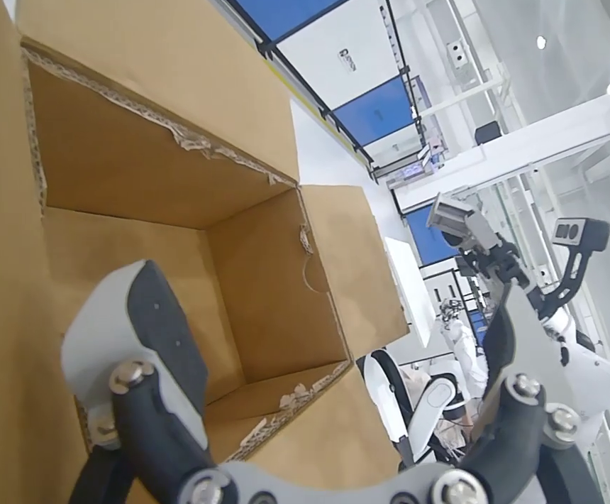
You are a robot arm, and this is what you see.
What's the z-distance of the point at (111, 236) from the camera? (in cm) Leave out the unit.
35.4
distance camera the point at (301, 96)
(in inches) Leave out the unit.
139.1
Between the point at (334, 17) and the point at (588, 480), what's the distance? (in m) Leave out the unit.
3.335
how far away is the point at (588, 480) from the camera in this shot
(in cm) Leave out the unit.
6.3
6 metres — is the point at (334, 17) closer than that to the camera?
Yep.
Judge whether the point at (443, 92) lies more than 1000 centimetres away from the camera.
Nope.
